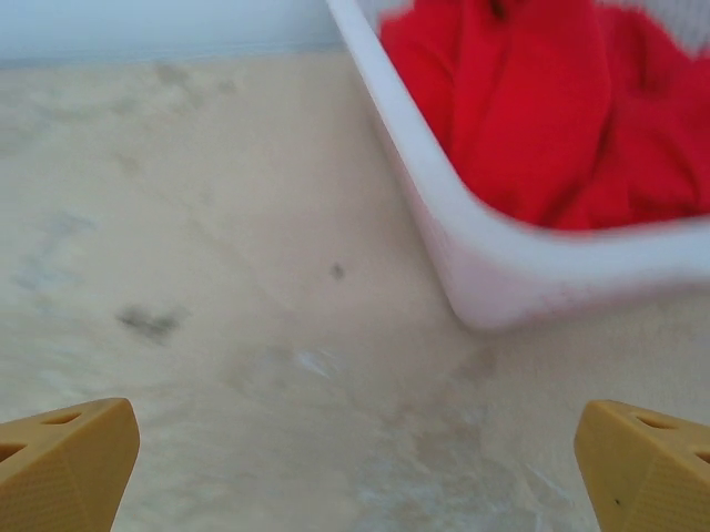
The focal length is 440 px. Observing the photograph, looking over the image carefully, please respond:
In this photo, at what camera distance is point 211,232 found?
255mm

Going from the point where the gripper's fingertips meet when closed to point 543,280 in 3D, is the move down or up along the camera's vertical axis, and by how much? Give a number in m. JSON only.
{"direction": "up", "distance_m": 0.029}

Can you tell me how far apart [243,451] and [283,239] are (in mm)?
117

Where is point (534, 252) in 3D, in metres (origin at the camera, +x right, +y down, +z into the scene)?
(0.047, -0.003, 0.113)

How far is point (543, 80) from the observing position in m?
0.205

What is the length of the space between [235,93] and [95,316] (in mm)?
209

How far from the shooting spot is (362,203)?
0.271 metres

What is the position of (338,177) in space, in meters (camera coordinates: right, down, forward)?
(-0.009, -0.056, 0.285)

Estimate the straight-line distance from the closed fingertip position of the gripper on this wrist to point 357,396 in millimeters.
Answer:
106

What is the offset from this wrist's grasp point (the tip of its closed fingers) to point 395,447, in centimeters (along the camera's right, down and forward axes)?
(1.7, 4.3, 8.9)

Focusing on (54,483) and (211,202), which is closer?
(54,483)

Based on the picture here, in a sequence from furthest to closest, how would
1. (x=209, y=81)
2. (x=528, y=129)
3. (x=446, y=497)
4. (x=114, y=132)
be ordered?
(x=209, y=81) > (x=114, y=132) > (x=528, y=129) > (x=446, y=497)

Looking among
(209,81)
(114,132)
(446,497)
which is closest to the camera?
(446,497)

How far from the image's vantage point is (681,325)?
221 millimetres

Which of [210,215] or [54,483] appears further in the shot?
[210,215]

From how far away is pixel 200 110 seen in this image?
1.087 feet

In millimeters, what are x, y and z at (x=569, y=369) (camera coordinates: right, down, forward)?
(103, 50, 205)

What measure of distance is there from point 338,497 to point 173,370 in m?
0.094

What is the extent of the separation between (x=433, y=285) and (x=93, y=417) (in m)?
0.179

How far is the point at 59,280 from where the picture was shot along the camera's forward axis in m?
0.232

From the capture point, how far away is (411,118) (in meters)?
0.146

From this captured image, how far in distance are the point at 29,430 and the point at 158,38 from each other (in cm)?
48.4

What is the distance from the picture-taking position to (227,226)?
0.258 m

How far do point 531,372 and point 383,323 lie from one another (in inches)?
2.90

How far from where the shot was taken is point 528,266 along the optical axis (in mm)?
114

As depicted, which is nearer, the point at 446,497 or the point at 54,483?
the point at 54,483

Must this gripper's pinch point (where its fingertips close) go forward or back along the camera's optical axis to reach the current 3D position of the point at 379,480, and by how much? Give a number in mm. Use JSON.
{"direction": "forward", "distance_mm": 81}
